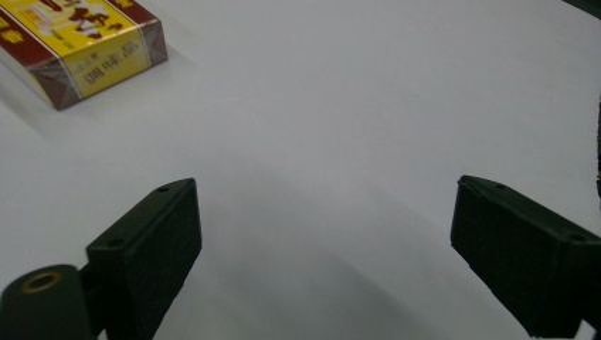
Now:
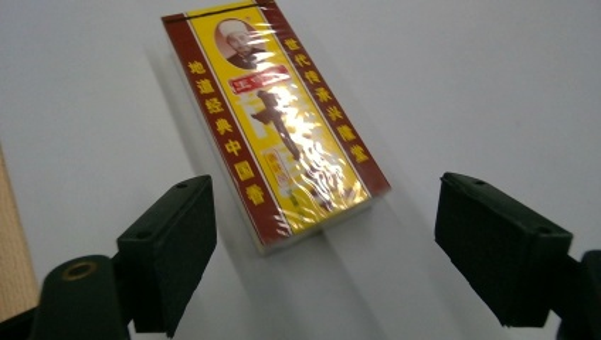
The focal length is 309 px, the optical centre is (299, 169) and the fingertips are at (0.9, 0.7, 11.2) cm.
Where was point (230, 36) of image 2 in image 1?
out of view
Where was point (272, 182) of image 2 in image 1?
[32, 27]
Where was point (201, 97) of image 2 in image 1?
out of view
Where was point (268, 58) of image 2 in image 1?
out of view
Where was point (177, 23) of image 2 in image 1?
out of view
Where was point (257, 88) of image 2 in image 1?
out of view
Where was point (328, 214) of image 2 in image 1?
[96, 41]
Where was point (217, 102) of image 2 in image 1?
out of view
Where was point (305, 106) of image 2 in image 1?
out of view
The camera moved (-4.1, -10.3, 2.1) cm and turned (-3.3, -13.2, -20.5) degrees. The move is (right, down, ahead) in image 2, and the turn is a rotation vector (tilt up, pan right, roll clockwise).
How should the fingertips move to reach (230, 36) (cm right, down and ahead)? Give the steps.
In image 1: out of view, so can't triangulate
Depth ~ 14.9 cm
Right of the camera = (x - centre x) * depth / focal length = (230 - 299) * 14.9 / 309 = -3.3 cm
Down from the camera = (y - centre y) * depth / focal length = (36 - 169) * 14.9 / 309 = -6.4 cm
From the fingertips = (right, down, depth) - fingertips = (-3.3, -6.4, 14.9) - (0.9, 0.7, 11.2) = (-4.2, -7.1, 3.7) cm
Would the fingertips close on that exact spot? no
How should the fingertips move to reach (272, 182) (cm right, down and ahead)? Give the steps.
In image 1: (32, 27)
Lens distortion: small
Without the rotation = (32, 27) rotated by (3.3, 13.2, 20.5) degrees = (189, -40)
Parallax in y = -40 - 182 = -222 px
Pixels from centre = -40 - 169 = -209 px
Depth = (focal length * move down - pixels from centre * move ahead) / parallax = (309 * (-10.3) - (-209) * 2.1) / (-222) = (-3182.7 - (-438.9)) / (-222) = -2743.8 / (-222) = 12.4 cm
Right of the camera = (x - centre x) * depth / focal length = (272 - 299) * 12.4 / 309 = -1.1 cm
Down from the camera = (y - centre y) * depth / focal length = (182 - 169) * 12.4 / 309 = 0.5 cm
From the fingertips = (right, down, depth) - fingertips = (-1.1, 0.5, 12.4) - (0.9, 0.7, 11.2) = (-2.0, -0.2, 1.2) cm
Would the fingertips close on that exact spot? maybe
